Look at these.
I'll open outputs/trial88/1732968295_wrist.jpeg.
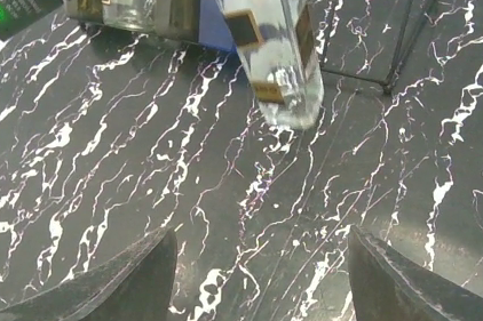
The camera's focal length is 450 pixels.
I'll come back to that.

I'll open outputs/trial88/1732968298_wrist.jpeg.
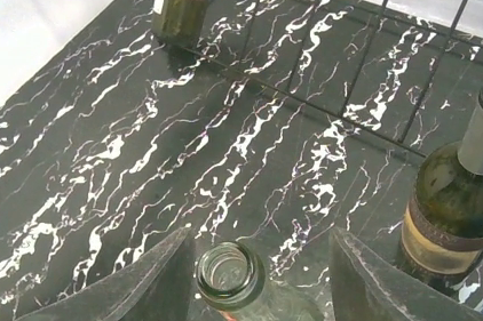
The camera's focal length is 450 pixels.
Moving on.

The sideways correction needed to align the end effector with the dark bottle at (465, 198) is 13.6 centimeters right.
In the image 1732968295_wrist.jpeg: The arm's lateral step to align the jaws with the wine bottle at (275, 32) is 1.1 centimeters right.
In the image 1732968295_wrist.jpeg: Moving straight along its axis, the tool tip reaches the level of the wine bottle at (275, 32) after 27.5 centimeters.
